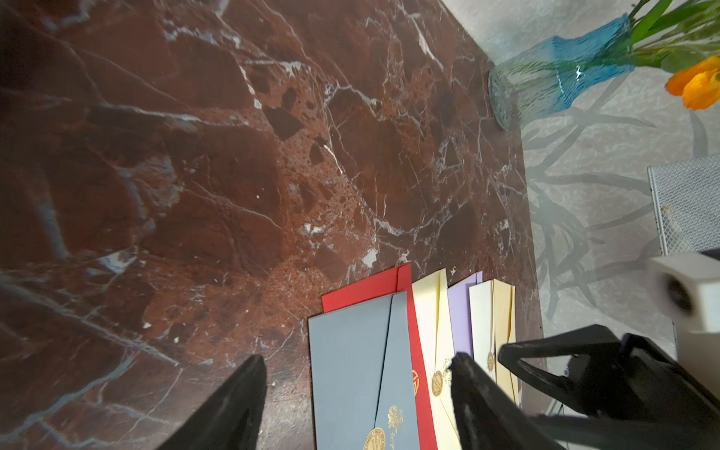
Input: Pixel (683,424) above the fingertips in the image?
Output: No.
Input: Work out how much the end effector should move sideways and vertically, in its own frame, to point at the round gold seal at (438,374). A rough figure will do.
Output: 4 inches to the right / 7 inches down.
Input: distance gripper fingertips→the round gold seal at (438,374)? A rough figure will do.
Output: Approximately 10 inches.
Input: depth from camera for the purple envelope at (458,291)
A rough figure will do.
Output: Approximately 13 inches.
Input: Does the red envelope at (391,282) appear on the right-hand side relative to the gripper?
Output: Yes.
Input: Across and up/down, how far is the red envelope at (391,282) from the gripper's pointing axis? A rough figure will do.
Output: 1 inch to the right / 3 inches down.
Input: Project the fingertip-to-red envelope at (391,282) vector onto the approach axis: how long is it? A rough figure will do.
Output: Approximately 5 inches.
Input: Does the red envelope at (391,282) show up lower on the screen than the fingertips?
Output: No.
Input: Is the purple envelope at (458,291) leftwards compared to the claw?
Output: No.
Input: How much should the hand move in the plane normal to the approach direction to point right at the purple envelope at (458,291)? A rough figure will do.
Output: 5 inches to the right / 6 inches down.
